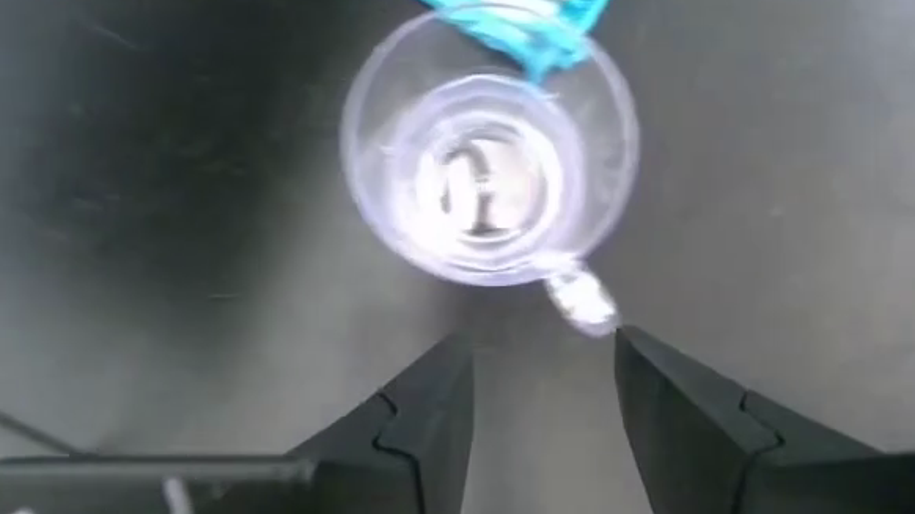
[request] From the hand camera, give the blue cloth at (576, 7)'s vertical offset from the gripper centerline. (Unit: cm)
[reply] 8.3 cm up
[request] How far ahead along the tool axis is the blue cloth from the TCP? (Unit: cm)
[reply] 12.6 cm
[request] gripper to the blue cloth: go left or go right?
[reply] right
